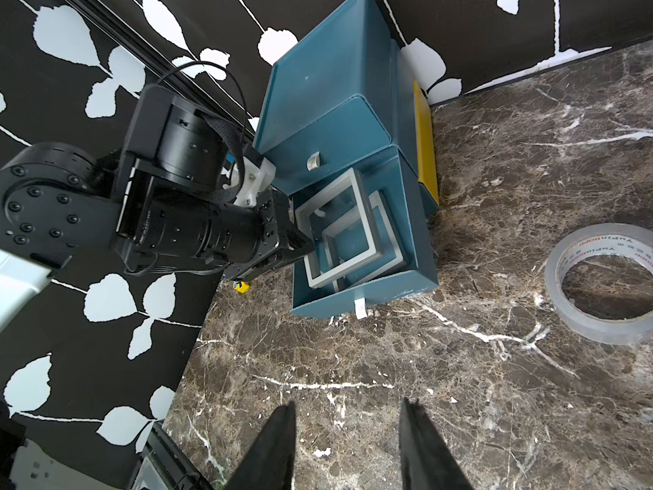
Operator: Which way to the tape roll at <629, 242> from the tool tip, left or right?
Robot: Right, I think.
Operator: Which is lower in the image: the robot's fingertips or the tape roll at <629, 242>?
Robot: In the image, the robot's fingertips appear lower than the tape roll at <629, 242>.
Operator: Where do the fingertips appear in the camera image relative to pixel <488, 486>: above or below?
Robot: In the camera image, the fingertips are above pixel <488, 486>.
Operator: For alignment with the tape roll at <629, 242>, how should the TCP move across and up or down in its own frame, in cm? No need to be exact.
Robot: Move 26 cm right and 3 cm down.
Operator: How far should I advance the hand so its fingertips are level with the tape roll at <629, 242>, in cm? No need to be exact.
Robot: Around 19 cm to go.
